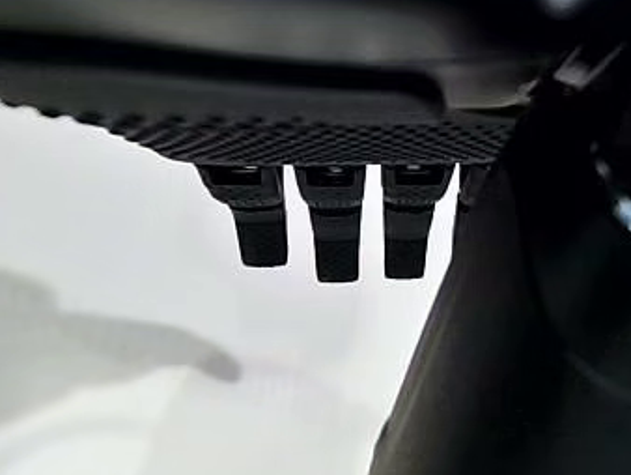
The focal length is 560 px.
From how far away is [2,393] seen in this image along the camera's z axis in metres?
0.239

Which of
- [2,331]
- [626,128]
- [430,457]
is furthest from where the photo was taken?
[2,331]

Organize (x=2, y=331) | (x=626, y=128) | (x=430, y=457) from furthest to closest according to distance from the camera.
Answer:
(x=2, y=331) > (x=430, y=457) > (x=626, y=128)

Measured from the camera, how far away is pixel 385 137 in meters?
0.084

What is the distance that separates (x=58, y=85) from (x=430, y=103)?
4.5cm

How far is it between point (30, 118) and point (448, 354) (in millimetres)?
249

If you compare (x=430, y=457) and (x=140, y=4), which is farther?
(x=430, y=457)

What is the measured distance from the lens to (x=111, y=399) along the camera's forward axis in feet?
0.848

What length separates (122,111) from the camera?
0.252 feet

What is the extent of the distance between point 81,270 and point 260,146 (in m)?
0.195

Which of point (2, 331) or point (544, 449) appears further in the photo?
point (2, 331)

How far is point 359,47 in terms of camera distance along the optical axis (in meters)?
0.063

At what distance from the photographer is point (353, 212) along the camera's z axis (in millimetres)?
144

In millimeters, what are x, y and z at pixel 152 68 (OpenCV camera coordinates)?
(-19, -20, 68)

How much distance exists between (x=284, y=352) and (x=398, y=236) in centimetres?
17.6

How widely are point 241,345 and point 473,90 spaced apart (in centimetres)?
24.6

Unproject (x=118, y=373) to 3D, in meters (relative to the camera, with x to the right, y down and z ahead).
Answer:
(-0.084, 0.059, 0.263)

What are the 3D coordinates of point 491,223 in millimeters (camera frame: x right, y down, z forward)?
(23, -2, 72)

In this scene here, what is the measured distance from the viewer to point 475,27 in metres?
0.058

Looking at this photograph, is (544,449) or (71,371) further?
(71,371)

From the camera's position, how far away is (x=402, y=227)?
14.7 centimetres

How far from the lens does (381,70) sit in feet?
0.215

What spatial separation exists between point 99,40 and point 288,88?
21 millimetres
